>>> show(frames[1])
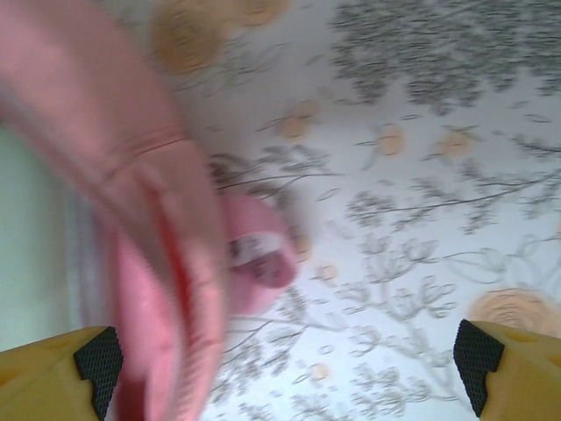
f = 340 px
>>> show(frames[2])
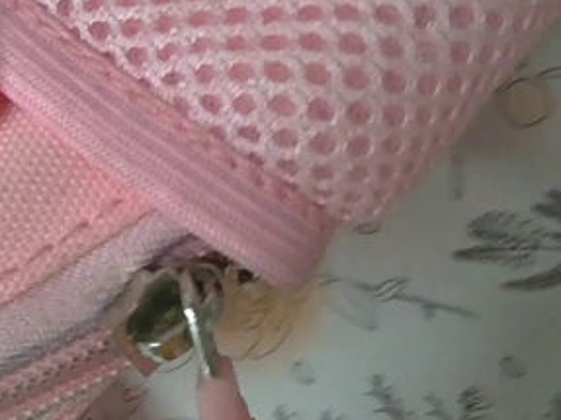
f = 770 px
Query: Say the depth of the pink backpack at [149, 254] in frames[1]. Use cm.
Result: 11.9 cm
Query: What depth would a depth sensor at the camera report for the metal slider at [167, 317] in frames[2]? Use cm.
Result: 9.8 cm
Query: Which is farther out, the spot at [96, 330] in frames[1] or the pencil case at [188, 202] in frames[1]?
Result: The pencil case at [188, 202] in frames[1]
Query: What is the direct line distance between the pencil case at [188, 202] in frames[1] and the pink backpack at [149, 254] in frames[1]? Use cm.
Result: 2.4 cm
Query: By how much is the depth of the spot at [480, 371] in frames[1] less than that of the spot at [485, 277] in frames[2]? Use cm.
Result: 5.6 cm
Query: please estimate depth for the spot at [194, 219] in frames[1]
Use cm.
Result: 13.1 cm
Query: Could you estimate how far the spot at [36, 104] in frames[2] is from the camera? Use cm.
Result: 8.4 cm
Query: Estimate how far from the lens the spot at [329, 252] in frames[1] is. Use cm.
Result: 17.5 cm
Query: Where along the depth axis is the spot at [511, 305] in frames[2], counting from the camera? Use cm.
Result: 13.8 cm
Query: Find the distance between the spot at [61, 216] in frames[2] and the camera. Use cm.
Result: 9.2 cm
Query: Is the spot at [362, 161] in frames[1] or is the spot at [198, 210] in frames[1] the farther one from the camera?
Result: The spot at [362, 161] in frames[1]
